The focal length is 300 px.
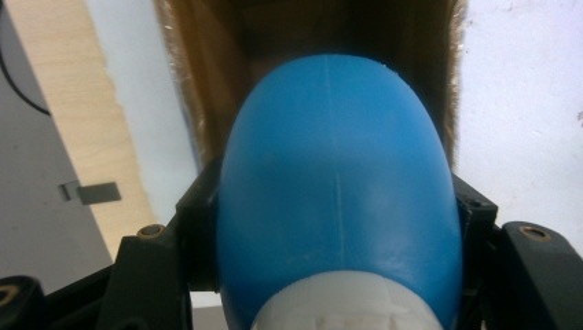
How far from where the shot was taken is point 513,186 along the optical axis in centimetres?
28.7

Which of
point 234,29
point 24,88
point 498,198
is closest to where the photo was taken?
point 234,29

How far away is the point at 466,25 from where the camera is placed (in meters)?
0.244

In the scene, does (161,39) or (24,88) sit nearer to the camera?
(161,39)

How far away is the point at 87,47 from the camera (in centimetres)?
27.2

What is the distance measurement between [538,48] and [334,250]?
29.8 cm

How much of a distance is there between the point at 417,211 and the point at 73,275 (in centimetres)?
140.9

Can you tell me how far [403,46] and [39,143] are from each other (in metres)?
1.197

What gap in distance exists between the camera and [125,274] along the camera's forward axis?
58mm

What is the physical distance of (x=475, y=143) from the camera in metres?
0.275

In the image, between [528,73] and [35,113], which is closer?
[528,73]

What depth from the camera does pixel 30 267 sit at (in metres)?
1.107

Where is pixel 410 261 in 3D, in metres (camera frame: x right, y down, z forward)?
(0.025, 0.021, 0.062)

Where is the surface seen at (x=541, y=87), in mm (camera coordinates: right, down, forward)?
(220, -68, 259)

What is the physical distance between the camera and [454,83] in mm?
103

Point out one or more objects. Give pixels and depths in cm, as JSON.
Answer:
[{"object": "open cardboard box", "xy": [206, 76], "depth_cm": 12.7}]

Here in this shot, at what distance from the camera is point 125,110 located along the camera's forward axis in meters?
0.277

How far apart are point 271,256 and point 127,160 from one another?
29.2 cm
